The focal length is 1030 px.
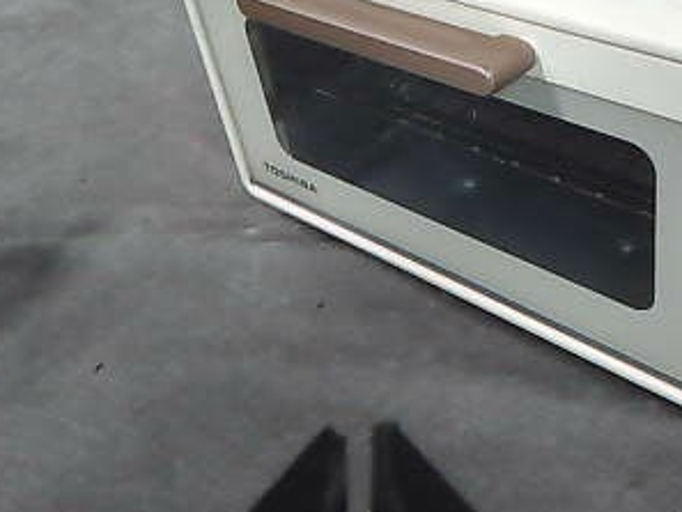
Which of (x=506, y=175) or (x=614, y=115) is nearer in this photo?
(x=614, y=115)

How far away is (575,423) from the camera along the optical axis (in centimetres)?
47.8

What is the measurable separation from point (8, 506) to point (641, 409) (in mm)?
301

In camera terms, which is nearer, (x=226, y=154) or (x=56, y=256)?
(x=56, y=256)

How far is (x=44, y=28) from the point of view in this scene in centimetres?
85.2

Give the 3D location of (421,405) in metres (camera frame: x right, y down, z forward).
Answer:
(0.039, 0.072, 0.501)

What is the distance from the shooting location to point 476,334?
52.8 centimetres

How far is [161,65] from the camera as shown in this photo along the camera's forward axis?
77.9 cm

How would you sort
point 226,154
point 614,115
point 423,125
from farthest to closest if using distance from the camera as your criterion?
point 226,154 > point 423,125 > point 614,115

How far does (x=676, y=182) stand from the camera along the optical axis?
0.366 metres

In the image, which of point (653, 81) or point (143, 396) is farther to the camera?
point (143, 396)

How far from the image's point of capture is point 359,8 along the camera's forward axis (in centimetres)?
41.8

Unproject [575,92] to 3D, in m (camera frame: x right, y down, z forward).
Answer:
(0.086, -0.060, 0.376)

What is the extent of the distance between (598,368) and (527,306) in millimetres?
45

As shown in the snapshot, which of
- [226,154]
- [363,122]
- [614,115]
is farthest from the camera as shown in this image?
[226,154]

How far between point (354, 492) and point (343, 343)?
92 mm

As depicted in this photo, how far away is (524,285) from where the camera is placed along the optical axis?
48.8cm

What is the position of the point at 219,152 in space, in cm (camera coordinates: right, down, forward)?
(-8.1, -6.9, 68.3)

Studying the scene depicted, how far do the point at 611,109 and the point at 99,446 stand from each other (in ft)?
0.990

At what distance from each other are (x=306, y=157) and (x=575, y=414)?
0.657 ft

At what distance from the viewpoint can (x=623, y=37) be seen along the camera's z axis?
0.344 metres

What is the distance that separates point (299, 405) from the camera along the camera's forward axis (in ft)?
1.689

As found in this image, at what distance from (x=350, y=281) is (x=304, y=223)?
60mm
